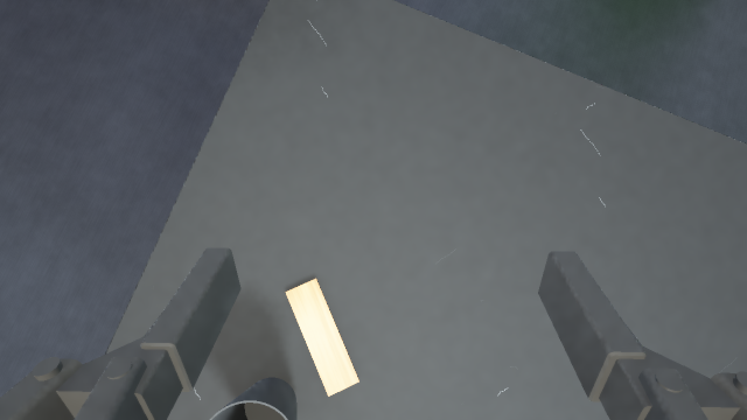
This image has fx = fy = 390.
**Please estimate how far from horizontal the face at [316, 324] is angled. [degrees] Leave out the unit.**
0

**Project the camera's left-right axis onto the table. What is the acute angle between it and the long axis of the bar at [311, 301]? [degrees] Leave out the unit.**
66

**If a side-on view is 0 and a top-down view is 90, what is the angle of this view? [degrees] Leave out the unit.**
82

